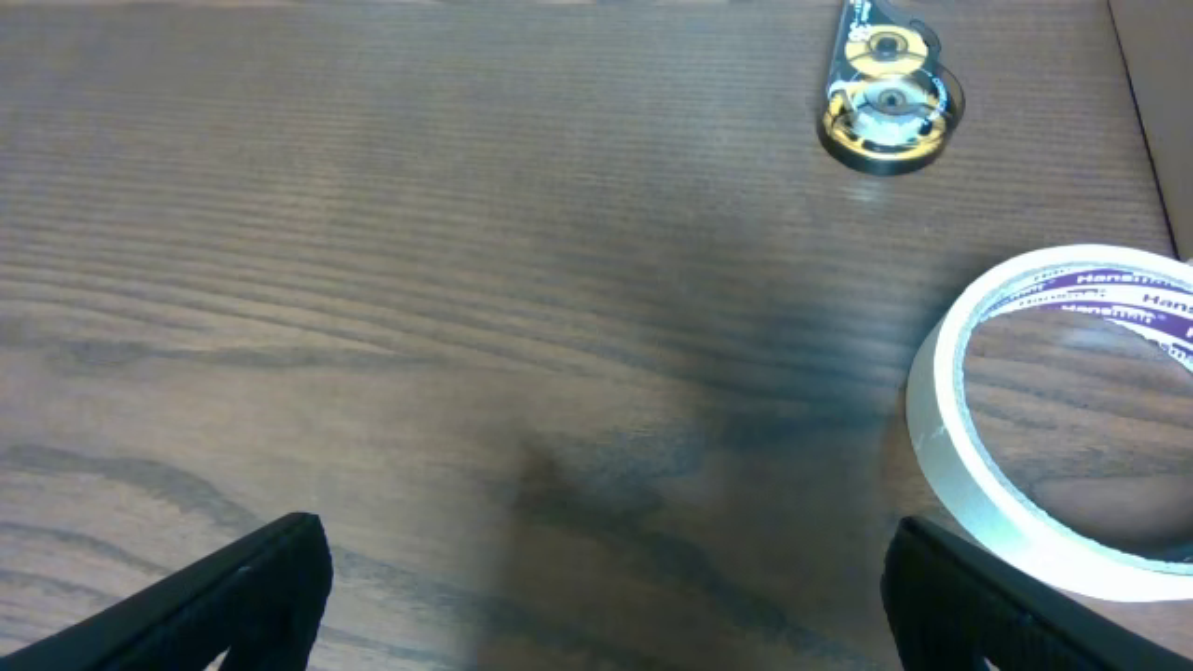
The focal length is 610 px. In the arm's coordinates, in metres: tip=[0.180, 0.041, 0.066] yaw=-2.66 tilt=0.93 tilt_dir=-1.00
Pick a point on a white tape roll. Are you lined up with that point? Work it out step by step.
White tape roll: pixel (1124, 286)
Spot straight below the gripper: (634, 587)
Offset right in the picture ≈ 0.141 m
Offset up in the picture ≈ 0.076 m
Picture right, in the arm's axes = (cos(yaw), sin(yaw)) = (cos(-2.66), sin(-2.66)) = (-0.886, -0.463)
Picture up, in the arm's axes = (-sin(yaw), cos(yaw)) = (0.463, -0.886)
Move = offset right * picture right + offset up * picture up = 0.141 * (-0.886, -0.463) + 0.076 * (0.463, -0.886) = (-0.090, -0.133) m
Goal = tip + move = (0.180, 0.041) + (-0.090, -0.133) = (0.090, -0.092) m
Distance to move = sqrt((-0.090)^2 + (-0.133)^2) = 0.161 m
Lined up (within 0.02 m)? 0.161 >= 0.02, so no
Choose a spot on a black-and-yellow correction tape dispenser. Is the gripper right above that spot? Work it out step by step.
Black-and-yellow correction tape dispenser: pixel (891, 92)
Spot straight below the gripper: (634, 587)
Offset right in the picture ≈ 0.096 m
Offset up in the picture ≈ 0.161 m
Picture right, in the arm's axes = (cos(yaw), sin(yaw)) = (cos(-2.66), sin(-2.66)) = (-0.886, -0.463)
Picture up, in the arm's axes = (-sin(yaw), cos(yaw)) = (0.463, -0.886)
Move = offset right * picture right + offset up * picture up = 0.096 * (-0.886, -0.463) + 0.161 * (0.463, -0.886) = (-0.011, -0.187) m
Goal = tip + move = (0.180, 0.041) + (-0.011, -0.187) = (0.169, -0.146) m
Distance to move = sqrt((-0.011)^2 + (-0.187)^2) = 0.187 m
Lined up (within 0.02 m)? 0.187 >= 0.02, so no
